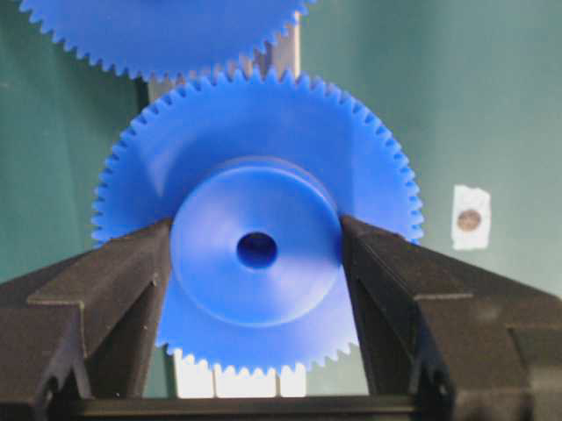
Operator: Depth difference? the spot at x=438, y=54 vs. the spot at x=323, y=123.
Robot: 8.8 cm.
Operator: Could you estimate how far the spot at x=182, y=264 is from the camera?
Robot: 16.0 cm.
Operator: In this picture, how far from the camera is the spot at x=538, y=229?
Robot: 27.5 cm.
